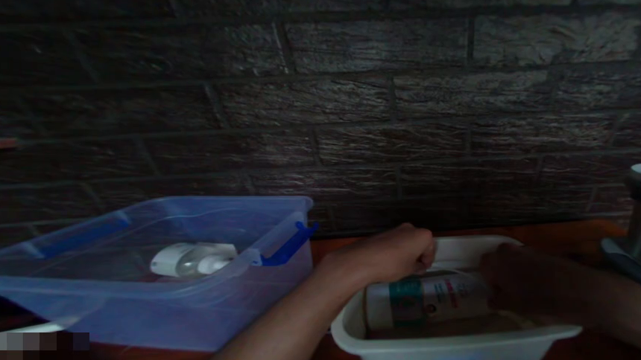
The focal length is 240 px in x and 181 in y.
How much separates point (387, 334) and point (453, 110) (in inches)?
18.15

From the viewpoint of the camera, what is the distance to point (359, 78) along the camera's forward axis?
16.05 inches

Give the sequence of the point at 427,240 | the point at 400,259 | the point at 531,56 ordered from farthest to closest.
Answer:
the point at 531,56 → the point at 427,240 → the point at 400,259

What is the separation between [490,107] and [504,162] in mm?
156

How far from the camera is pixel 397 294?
296mm

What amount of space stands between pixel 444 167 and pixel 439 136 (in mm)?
87

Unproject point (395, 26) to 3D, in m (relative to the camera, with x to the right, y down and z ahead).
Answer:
(0.115, -0.328, 0.348)

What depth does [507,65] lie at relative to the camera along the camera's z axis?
0.319m

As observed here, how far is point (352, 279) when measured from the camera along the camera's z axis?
8.36 inches

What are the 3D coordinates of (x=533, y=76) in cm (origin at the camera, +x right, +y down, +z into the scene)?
(36.9, -25.1, 31.1)

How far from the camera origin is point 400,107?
41.2 cm

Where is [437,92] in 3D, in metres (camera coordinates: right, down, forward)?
(0.206, -0.213, 0.379)

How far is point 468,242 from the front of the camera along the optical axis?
0.292m

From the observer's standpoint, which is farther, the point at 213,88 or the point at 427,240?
the point at 213,88

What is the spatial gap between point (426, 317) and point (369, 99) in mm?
446

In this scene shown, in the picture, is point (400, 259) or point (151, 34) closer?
point (400, 259)

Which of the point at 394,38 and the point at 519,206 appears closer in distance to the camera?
the point at 394,38

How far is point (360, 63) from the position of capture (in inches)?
15.55

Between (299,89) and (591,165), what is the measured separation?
0.643 m

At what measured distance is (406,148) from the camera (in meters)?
0.447

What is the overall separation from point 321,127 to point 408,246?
1.104 feet

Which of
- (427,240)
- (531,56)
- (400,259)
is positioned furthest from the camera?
(531,56)

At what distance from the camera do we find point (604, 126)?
1.014ft
